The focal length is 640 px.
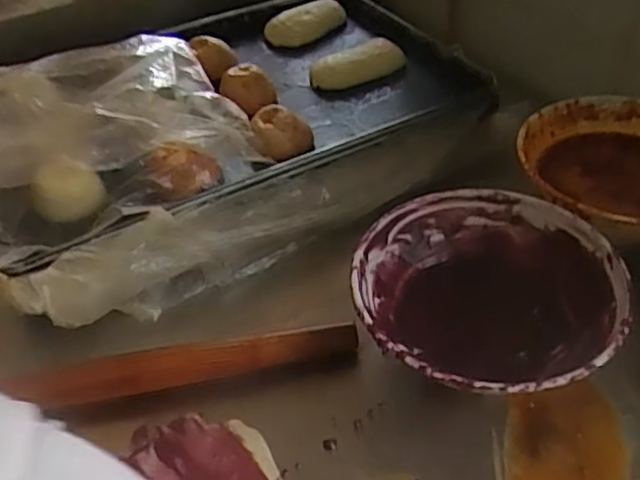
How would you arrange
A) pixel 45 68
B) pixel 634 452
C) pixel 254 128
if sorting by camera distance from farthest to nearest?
pixel 45 68, pixel 254 128, pixel 634 452

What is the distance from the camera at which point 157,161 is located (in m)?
0.685

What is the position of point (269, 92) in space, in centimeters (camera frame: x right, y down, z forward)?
(-6.3, -18.5, 80.6)

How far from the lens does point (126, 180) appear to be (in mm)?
701

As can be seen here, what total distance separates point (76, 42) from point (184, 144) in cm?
29.3

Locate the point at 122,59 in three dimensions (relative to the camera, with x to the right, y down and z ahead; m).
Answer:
(-0.232, -0.213, 0.767)

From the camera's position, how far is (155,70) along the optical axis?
0.708m

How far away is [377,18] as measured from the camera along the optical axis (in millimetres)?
931

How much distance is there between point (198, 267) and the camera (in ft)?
2.028

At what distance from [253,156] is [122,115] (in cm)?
13.6

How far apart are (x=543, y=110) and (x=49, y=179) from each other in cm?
53.5

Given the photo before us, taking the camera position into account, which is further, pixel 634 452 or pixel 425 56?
pixel 425 56

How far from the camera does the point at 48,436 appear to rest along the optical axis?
28.5cm

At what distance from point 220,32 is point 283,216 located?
381 mm

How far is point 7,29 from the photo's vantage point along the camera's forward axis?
0.889m

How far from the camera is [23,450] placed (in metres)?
0.271

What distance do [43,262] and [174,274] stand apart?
11.5cm

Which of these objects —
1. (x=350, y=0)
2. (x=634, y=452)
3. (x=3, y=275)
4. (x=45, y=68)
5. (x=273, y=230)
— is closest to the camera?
(x=634, y=452)

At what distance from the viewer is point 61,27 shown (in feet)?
2.848

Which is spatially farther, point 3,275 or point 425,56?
point 425,56

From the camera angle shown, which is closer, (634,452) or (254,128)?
(634,452)

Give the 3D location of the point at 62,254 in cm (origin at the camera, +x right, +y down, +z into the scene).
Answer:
(-23.4, 1.3, 59.7)

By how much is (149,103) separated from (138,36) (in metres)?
0.176
